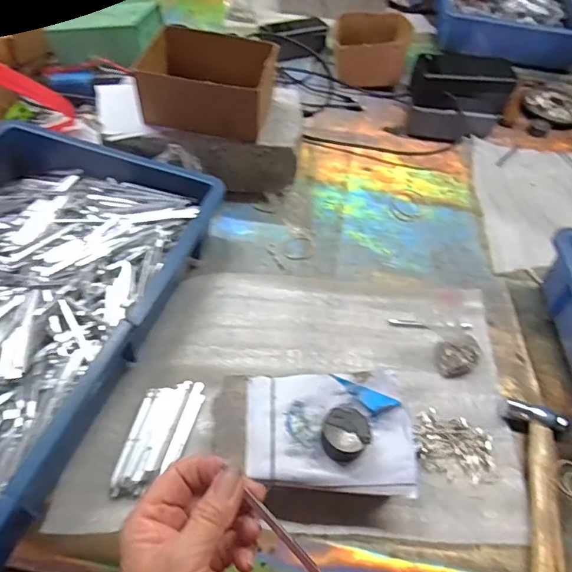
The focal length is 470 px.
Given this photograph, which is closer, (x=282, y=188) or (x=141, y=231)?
(x=141, y=231)

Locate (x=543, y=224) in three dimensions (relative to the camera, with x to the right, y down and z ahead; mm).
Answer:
(331, -79, 603)

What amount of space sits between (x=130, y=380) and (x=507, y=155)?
62.3 cm

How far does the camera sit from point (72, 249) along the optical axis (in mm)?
481

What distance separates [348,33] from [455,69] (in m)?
0.22

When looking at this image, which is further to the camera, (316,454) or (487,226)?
(487,226)

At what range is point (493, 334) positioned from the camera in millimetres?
515

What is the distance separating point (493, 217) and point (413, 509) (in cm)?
38.3

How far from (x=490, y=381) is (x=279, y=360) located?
8.52 inches

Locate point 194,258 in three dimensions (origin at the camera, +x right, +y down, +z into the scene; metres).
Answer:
(-0.106, -0.032, 0.546)

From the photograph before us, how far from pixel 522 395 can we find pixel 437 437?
0.10m

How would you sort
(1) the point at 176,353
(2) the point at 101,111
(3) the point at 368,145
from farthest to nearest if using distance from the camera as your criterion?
1. (3) the point at 368,145
2. (2) the point at 101,111
3. (1) the point at 176,353

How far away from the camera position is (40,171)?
0.57m

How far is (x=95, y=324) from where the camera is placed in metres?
0.44

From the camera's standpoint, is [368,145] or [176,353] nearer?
[176,353]

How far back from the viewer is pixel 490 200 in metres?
0.63

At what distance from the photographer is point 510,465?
42.5 centimetres

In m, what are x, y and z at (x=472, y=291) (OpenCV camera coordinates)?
(0.214, 0.006, 0.540)

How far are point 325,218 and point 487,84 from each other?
0.36 metres

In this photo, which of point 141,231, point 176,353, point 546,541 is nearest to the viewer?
point 546,541

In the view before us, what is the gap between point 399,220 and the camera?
61.8 cm

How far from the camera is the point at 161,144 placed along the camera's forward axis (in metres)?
0.56

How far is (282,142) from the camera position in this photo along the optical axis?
22.64 inches
